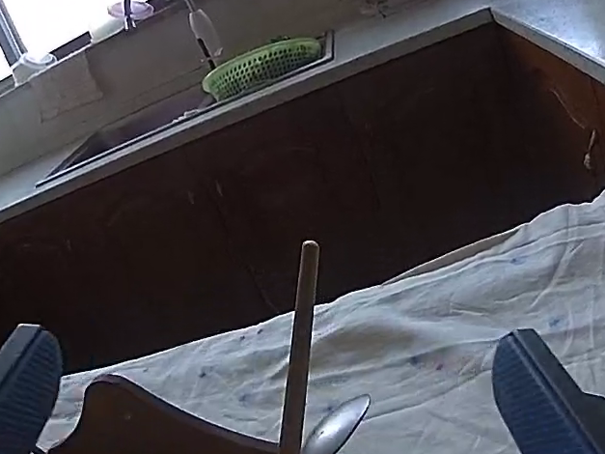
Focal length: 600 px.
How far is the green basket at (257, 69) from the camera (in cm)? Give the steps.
True size ≈ 28.8 cm
Edges: (206, 91), (320, 42)
Apparent size = sqrt((320 - 206)^2 + (91 - 42)^2) = 124 px
Distance = focal length * true size / apparent size = 600 * 28.8 / 124 = 139.4 cm
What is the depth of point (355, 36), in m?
1.367
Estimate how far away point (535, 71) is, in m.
0.953
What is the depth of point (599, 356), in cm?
32.3
